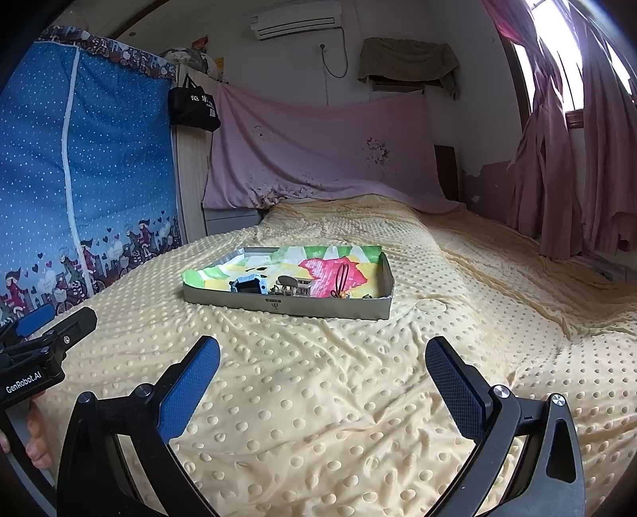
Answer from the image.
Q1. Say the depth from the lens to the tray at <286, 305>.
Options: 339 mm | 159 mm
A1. 339 mm

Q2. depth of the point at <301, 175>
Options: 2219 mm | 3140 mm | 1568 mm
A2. 1568 mm

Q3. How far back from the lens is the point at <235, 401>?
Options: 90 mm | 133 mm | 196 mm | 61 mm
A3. 196 mm

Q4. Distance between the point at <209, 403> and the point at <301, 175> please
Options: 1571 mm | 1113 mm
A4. 1571 mm

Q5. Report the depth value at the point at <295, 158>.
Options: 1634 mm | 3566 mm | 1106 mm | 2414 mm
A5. 1634 mm

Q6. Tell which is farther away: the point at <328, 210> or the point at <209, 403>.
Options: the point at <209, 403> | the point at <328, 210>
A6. the point at <328, 210>

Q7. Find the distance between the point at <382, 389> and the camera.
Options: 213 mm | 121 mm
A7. 213 mm

